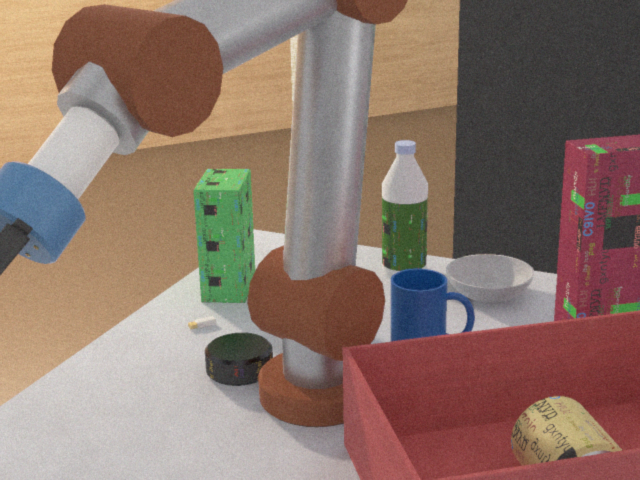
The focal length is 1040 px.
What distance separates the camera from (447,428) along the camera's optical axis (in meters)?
1.171

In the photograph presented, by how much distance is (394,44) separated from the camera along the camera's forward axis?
187.30 inches

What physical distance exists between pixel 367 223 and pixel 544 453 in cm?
252.4

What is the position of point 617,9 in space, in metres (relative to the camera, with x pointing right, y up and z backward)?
(0.632, 0.489, -2.212)

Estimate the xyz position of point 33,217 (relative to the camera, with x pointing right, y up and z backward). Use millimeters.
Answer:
(-236, 19, -857)

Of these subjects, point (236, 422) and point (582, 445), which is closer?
point (582, 445)

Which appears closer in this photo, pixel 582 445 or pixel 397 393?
pixel 582 445

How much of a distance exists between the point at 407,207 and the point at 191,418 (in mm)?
492

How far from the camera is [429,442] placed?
1148 millimetres

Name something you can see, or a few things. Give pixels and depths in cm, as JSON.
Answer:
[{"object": "mug", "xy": [422, 305], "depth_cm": 129.6}, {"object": "box", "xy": [225, 235], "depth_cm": 147.0}]

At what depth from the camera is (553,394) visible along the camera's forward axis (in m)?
1.188

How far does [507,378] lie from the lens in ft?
3.825

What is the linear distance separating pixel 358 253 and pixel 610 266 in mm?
507

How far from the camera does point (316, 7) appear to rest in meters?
1.045

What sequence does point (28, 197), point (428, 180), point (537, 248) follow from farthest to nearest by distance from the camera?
point (428, 180) > point (537, 248) > point (28, 197)

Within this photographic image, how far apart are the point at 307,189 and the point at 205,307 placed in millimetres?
422

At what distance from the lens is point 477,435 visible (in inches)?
45.66

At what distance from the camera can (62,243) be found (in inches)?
34.82
